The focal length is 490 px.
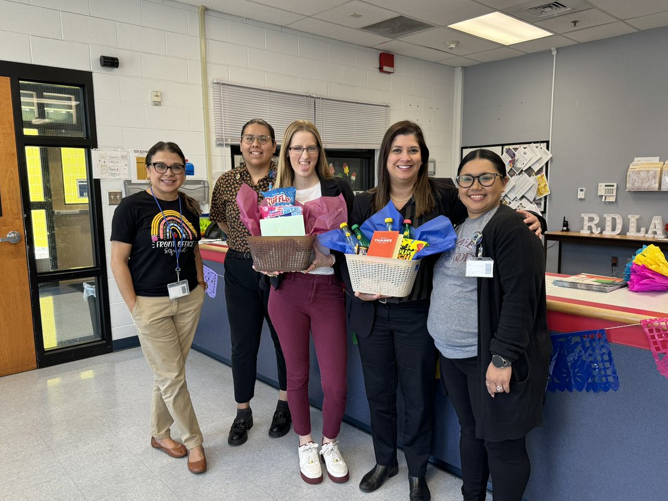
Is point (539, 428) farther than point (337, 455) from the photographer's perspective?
No

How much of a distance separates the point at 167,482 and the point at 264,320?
117cm

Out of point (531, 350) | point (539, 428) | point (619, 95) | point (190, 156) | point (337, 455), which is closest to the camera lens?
point (531, 350)

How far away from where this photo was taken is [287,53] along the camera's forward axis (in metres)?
4.86

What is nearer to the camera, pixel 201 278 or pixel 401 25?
pixel 201 278

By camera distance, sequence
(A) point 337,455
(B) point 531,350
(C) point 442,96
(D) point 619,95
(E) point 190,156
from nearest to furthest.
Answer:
(B) point 531,350
(A) point 337,455
(E) point 190,156
(D) point 619,95
(C) point 442,96

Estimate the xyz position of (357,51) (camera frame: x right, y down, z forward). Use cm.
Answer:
(26, -219, 546)

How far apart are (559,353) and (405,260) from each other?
677 mm

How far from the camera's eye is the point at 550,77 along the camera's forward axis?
18.5 feet

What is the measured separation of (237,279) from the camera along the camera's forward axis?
7.87 ft

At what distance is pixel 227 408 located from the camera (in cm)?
291

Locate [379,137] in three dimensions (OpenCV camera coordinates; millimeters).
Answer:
(524, -1316, 5796)

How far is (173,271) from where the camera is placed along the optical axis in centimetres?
215

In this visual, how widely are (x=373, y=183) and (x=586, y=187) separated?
2326 millimetres

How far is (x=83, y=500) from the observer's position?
6.65ft

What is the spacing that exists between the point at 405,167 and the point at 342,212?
12.0 inches

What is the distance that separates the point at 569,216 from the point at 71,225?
501 centimetres

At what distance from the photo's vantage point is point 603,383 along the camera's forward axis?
1669 mm

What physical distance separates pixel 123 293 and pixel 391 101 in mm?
4526

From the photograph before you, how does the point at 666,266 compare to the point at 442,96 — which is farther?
the point at 442,96

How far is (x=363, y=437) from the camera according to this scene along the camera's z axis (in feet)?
8.27

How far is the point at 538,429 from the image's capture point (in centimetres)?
184

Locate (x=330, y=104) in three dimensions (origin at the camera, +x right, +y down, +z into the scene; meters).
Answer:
(-0.04, -1.56, 5.28)
